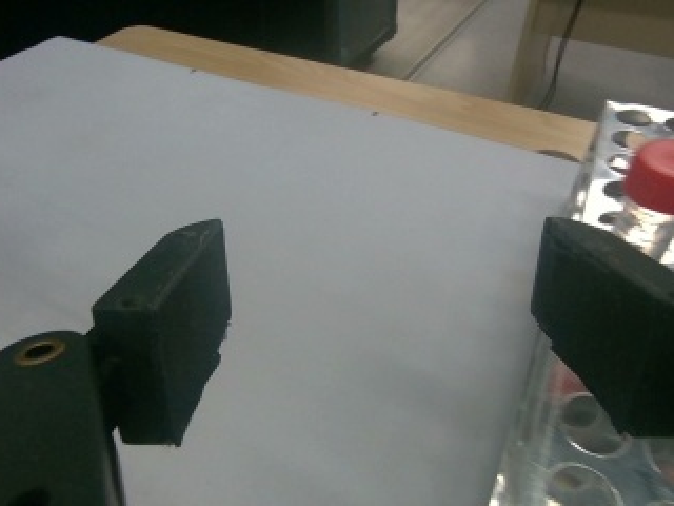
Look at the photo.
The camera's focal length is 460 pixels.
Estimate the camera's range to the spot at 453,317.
24.8 centimetres

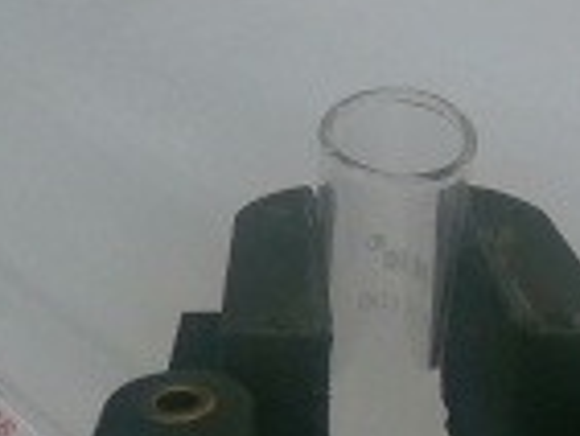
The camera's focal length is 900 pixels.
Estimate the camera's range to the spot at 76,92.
30.7 centimetres

